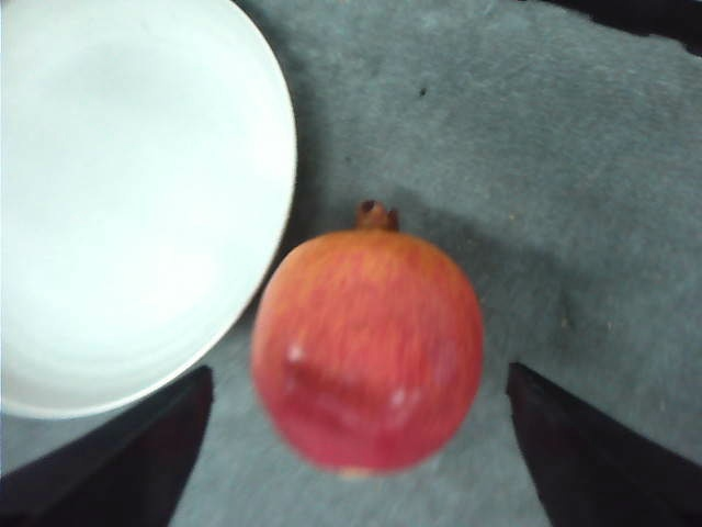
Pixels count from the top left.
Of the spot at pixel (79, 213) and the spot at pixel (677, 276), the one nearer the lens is the spot at pixel (677, 276).
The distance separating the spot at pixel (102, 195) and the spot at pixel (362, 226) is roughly 14.0 cm.
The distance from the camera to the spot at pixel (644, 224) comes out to 18.9 cm.
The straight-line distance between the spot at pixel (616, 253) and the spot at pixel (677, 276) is 2.2 cm.
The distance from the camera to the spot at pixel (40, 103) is 25.0 cm.
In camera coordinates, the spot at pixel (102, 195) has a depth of 23.6 cm.
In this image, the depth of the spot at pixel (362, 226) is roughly 17.1 cm.
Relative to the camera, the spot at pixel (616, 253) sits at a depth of 19.0 cm.
